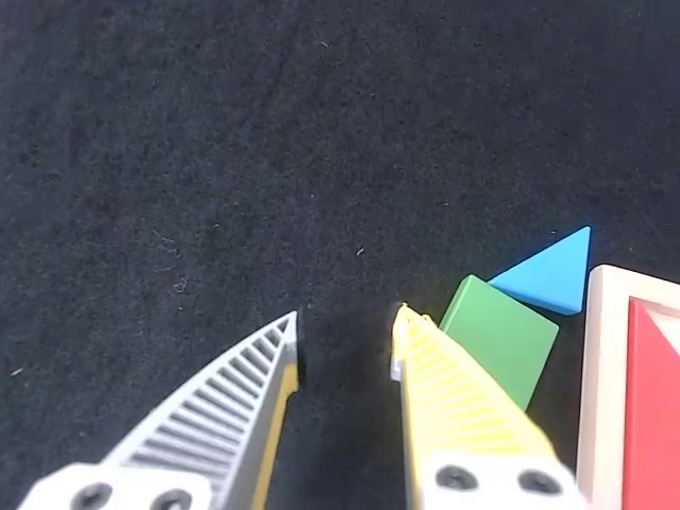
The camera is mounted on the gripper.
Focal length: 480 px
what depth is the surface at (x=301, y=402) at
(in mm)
155 mm
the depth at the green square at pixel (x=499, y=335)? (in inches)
6.2 in
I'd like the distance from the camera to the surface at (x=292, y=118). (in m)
0.188 m
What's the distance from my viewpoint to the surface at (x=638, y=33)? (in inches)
8.8 in
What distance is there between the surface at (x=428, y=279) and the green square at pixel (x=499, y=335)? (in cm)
3.0 cm
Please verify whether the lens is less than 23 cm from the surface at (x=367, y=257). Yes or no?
yes
